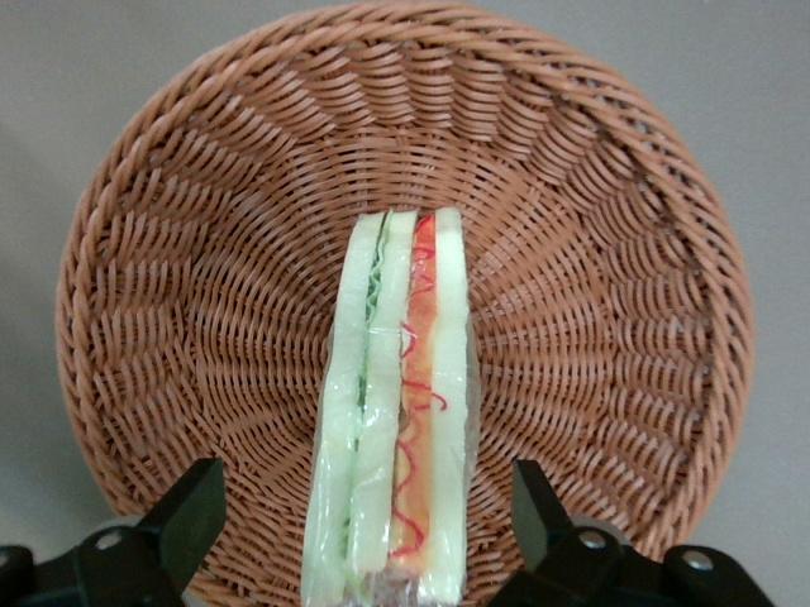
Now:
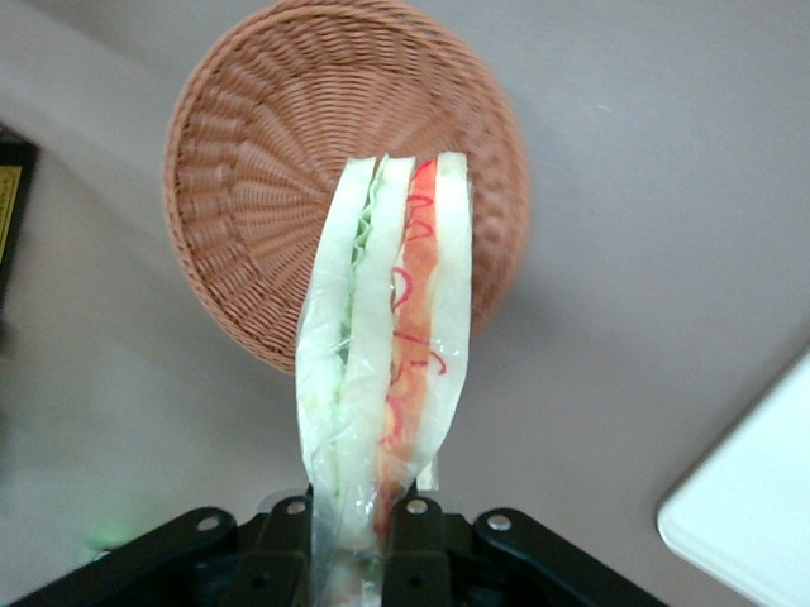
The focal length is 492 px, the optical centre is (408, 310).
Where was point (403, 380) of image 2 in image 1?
moved
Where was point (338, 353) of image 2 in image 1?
moved
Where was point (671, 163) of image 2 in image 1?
out of view
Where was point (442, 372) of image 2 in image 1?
moved
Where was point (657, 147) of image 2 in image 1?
out of view
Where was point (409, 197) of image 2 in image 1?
moved
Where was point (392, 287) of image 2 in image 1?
moved
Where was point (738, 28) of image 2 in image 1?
out of view
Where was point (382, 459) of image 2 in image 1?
moved
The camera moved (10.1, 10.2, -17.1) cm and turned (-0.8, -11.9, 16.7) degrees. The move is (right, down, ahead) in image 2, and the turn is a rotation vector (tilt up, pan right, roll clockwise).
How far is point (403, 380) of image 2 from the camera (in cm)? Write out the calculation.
Match in image 1: it moved, so can't triangulate
Depth by eye ≈ 13.1 cm
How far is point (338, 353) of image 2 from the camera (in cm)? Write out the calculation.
Match in image 1: it moved, so can't triangulate
Depth by eye ≈ 13.6 cm
